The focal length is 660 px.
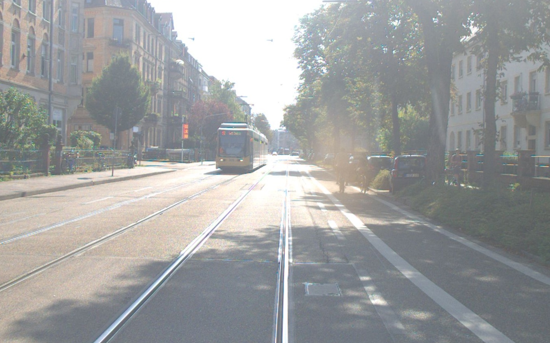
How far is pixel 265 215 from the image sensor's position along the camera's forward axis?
53.2ft

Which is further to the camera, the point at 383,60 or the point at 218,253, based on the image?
the point at 383,60

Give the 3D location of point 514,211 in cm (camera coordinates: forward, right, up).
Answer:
(1260, 455, -72)

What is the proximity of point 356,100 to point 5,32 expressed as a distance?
21.7m

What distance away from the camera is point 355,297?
7.20m

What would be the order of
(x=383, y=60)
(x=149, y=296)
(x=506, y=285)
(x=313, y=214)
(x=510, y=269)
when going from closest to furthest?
(x=149, y=296)
(x=506, y=285)
(x=510, y=269)
(x=313, y=214)
(x=383, y=60)

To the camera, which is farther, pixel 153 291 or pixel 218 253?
pixel 218 253

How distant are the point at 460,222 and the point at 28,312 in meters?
10.2

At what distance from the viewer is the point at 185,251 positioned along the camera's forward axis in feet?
33.4

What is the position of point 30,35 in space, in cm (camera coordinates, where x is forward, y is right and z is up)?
(4308, -1616, 858)

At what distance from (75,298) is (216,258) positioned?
9.84 ft

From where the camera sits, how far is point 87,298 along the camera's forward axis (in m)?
6.81

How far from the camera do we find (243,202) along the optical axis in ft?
66.0

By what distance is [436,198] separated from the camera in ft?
59.9

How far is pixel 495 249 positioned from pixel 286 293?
17.8ft

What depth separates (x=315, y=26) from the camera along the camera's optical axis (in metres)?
59.4

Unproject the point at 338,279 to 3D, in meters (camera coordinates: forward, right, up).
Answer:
(8.15, 0.77, -1.26)

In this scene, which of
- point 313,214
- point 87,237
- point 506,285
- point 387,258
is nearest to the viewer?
point 506,285

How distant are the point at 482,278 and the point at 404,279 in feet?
3.35

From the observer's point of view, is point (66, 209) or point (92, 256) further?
point (66, 209)

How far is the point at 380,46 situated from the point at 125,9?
47.2 m

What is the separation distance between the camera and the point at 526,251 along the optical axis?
1062 centimetres

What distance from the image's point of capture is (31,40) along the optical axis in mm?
43163
